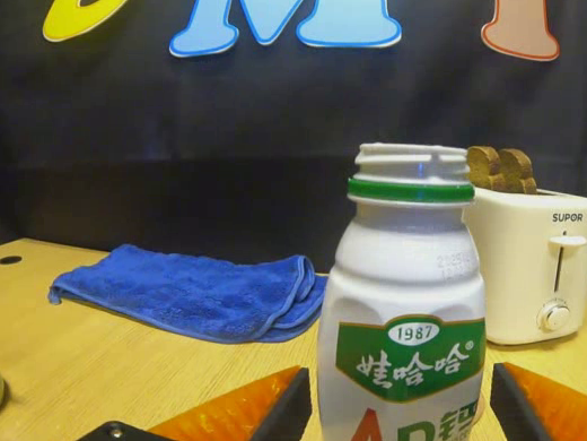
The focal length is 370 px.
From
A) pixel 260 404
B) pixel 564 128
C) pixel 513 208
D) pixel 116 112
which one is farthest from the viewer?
pixel 116 112

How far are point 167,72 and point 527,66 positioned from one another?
0.55 metres

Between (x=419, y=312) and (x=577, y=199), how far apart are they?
277 millimetres

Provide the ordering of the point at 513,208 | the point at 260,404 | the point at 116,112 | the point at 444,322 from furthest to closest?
the point at 116,112 > the point at 513,208 > the point at 260,404 > the point at 444,322

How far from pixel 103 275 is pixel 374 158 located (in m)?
0.45

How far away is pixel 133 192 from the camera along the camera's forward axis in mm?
555

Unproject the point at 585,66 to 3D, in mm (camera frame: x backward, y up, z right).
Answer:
(-384, 288, 437)

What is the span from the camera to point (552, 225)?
239 mm

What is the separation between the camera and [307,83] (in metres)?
0.47

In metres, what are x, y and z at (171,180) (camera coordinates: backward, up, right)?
(-0.537, 0.067, -0.193)

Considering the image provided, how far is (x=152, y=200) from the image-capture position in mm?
552

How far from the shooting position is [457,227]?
8.9 centimetres

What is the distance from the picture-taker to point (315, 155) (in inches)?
19.27

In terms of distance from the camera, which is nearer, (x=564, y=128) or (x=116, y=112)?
(x=564, y=128)

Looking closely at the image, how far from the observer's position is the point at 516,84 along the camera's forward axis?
419 millimetres

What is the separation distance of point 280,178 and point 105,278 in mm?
287

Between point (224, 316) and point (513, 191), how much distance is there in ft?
1.08

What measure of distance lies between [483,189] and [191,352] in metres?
0.34

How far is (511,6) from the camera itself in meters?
0.39

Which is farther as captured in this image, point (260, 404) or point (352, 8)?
point (352, 8)

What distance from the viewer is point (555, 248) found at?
0.796ft

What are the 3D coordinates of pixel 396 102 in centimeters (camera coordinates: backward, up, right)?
(-45.5, 18.3, 13.3)

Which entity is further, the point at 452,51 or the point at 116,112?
the point at 116,112
